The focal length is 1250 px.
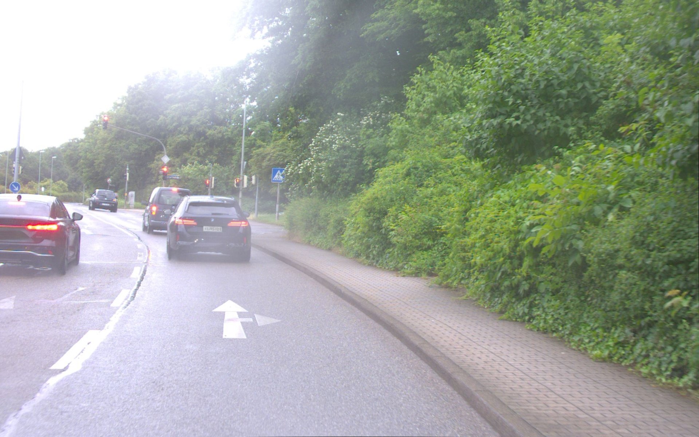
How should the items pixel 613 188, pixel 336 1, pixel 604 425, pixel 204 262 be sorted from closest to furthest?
pixel 604 425
pixel 613 188
pixel 204 262
pixel 336 1

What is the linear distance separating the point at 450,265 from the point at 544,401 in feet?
48.1

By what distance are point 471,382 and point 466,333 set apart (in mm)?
3492

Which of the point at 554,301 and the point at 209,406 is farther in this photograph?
the point at 554,301

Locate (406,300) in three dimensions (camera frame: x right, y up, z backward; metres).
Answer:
(0.81, -1.19, -17.17)

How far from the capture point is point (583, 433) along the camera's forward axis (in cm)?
763

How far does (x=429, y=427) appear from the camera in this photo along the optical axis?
8.33 m

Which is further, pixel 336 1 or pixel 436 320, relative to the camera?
pixel 336 1

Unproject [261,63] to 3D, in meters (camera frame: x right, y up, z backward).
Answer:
(-3.02, 5.26, -43.74)

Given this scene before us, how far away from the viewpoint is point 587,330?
41.5 feet

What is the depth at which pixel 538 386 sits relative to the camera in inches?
377

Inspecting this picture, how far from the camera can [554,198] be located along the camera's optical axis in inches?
565

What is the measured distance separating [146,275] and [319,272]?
360cm

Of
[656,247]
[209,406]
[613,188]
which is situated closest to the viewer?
[209,406]

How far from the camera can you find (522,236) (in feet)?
47.7

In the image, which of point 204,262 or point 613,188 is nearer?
point 613,188

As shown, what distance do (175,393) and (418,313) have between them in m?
6.17

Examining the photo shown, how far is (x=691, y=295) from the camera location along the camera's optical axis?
984 centimetres

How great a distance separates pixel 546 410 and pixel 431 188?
17.4 m

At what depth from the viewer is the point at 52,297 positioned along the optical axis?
58.2ft

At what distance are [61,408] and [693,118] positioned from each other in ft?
16.9

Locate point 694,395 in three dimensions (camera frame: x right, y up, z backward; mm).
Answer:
(2611, -1351, -9374)

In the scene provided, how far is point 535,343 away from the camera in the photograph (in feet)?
41.2
